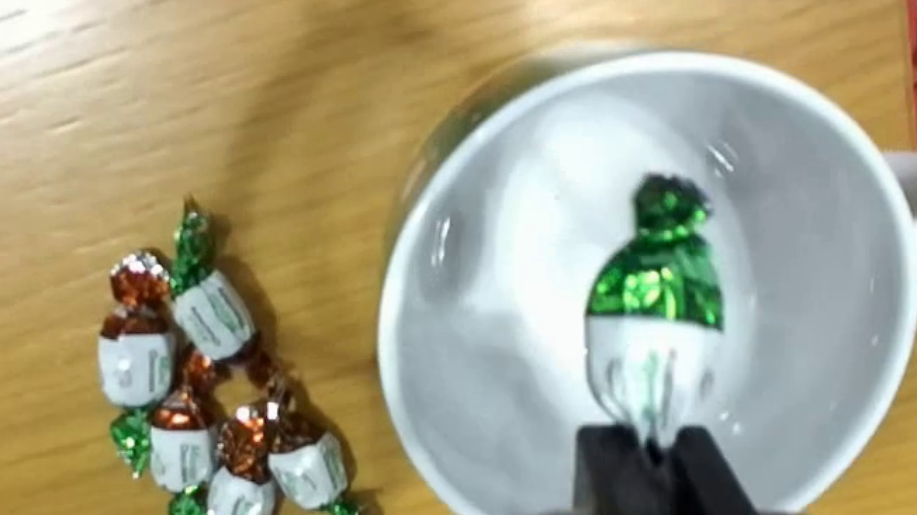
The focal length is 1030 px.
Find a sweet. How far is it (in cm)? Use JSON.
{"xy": [658, 301], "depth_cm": 17.5}
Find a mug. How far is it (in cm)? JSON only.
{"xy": [476, 338], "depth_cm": 27.1}
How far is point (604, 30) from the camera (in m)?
0.28
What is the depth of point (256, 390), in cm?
30.9
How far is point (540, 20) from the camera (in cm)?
27.6
